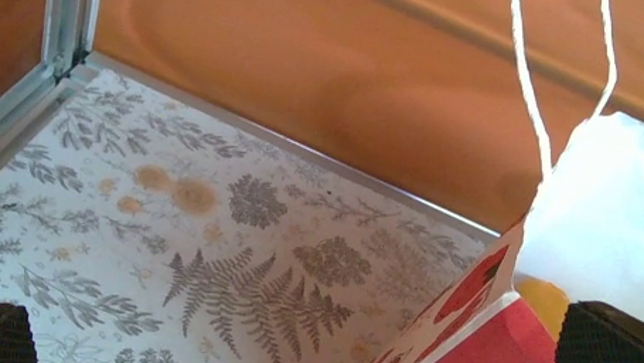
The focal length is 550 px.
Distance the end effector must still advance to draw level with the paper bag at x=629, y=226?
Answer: 19.9 cm
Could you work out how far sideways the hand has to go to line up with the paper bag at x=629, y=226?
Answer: 20.0 cm right
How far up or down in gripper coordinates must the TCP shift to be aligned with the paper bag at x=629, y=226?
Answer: 11.8 cm down
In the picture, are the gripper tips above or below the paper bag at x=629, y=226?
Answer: below
